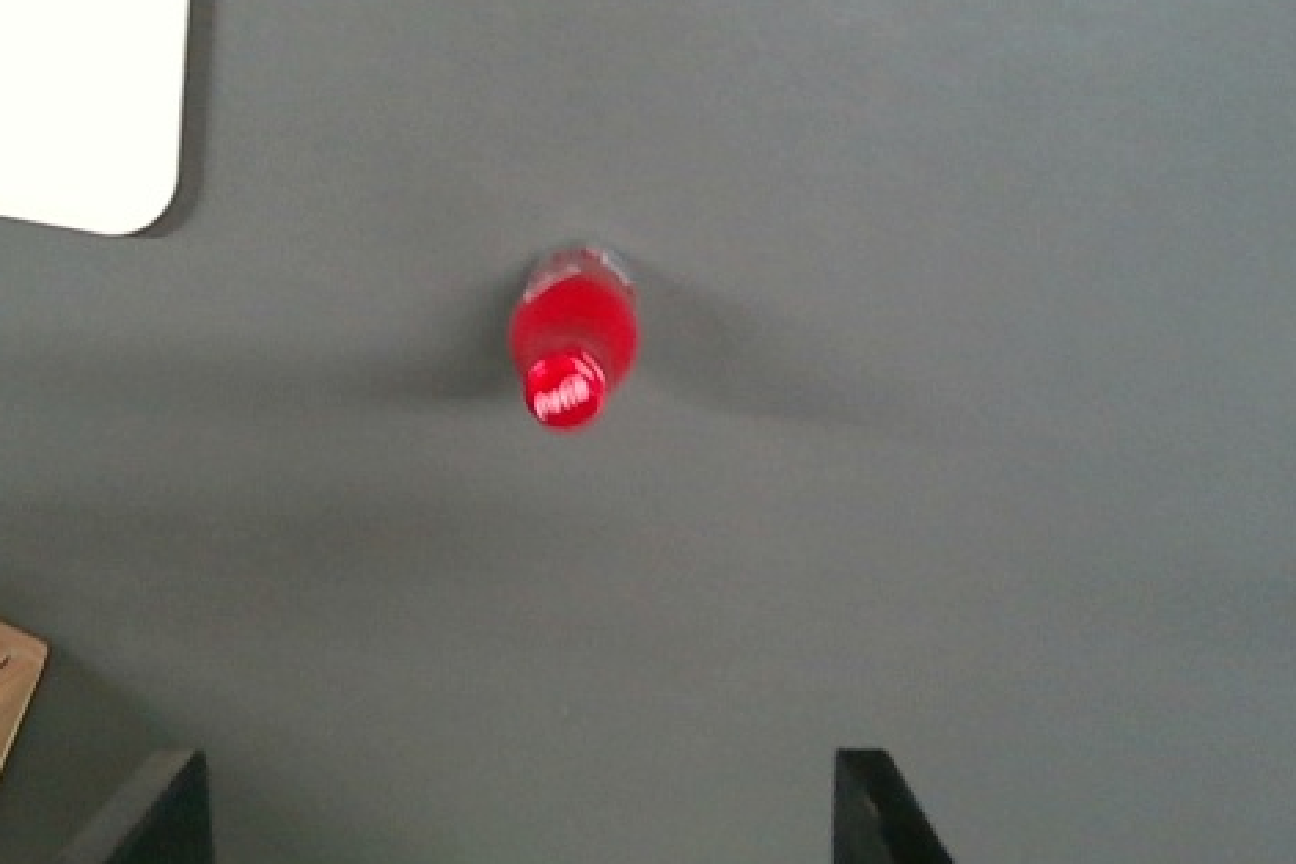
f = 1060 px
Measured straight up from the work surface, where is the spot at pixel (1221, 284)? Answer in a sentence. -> Measured up from the work surface, the spot at pixel (1221, 284) is at 0.0 inches.
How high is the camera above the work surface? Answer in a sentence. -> The lens's height over the work surface is 20.3 inches.
